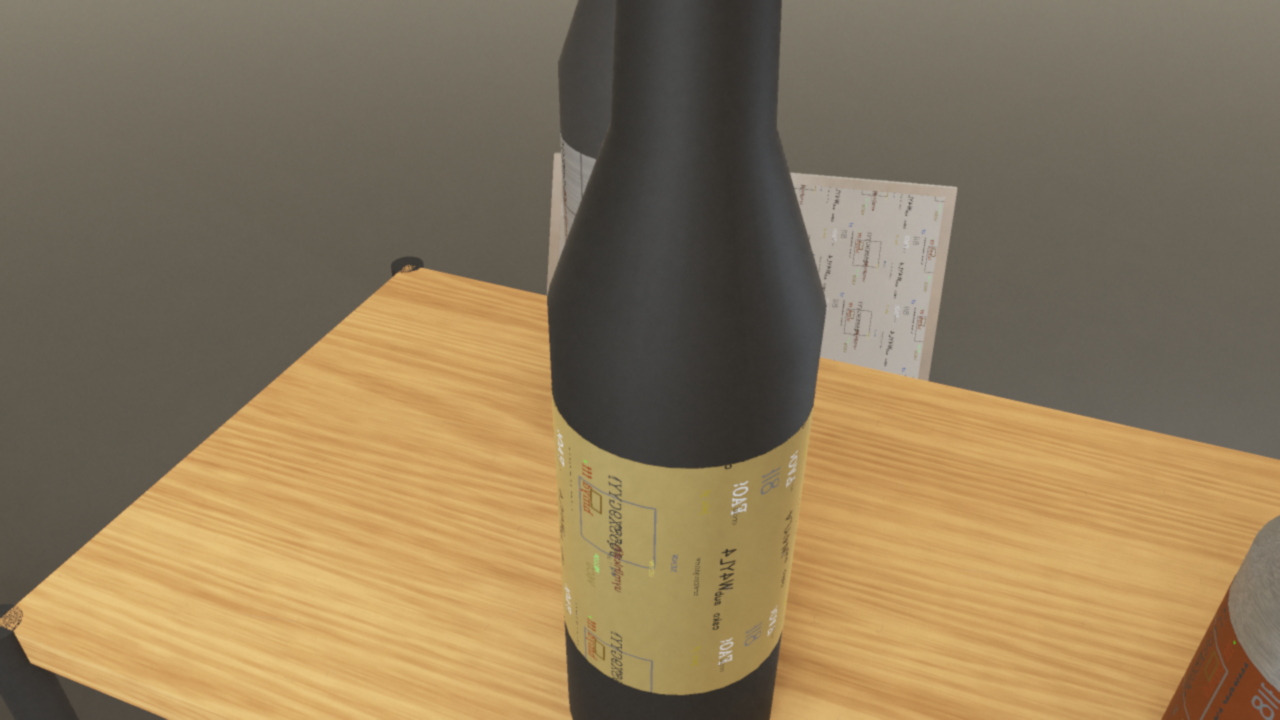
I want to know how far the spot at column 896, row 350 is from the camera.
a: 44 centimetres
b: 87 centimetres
b: 87 centimetres
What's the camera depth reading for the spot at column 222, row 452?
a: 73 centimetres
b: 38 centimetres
b: 38 centimetres
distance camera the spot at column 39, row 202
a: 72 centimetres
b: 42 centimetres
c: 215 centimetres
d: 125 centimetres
d: 125 centimetres
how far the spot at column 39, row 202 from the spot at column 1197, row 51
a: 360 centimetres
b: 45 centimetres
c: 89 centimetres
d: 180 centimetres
d: 180 centimetres
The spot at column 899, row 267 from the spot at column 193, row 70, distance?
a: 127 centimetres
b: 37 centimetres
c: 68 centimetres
a: 127 centimetres
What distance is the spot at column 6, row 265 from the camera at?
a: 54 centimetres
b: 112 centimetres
b: 112 centimetres
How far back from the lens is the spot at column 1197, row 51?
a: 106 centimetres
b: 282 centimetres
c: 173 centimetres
c: 173 centimetres
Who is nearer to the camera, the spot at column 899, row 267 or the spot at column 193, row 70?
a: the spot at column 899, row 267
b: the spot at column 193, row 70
a: the spot at column 899, row 267
